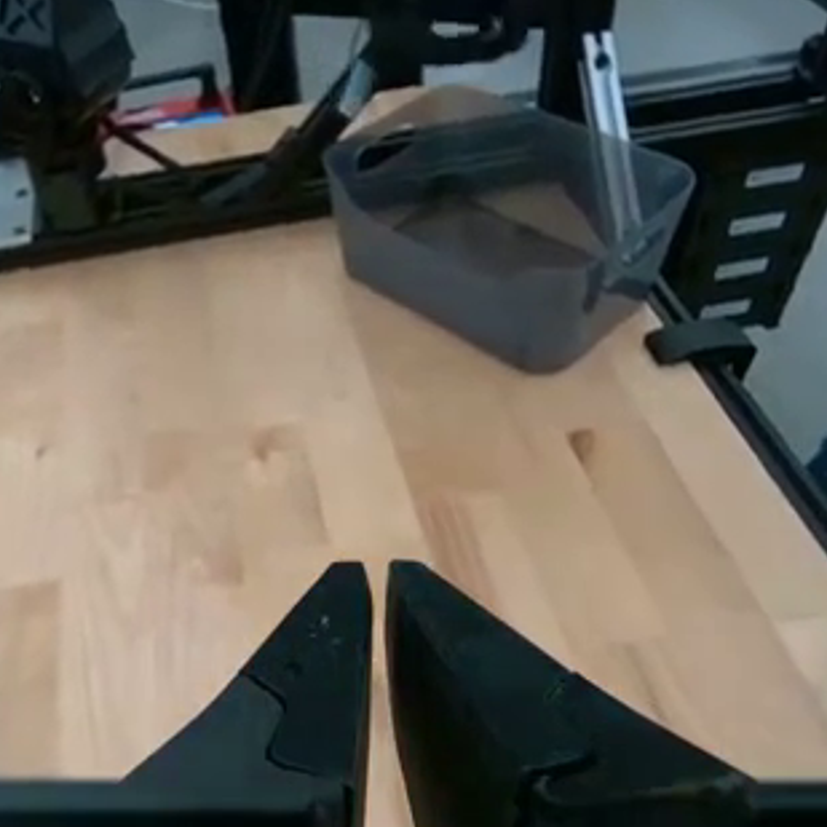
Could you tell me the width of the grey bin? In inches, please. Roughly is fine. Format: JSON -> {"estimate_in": 9}
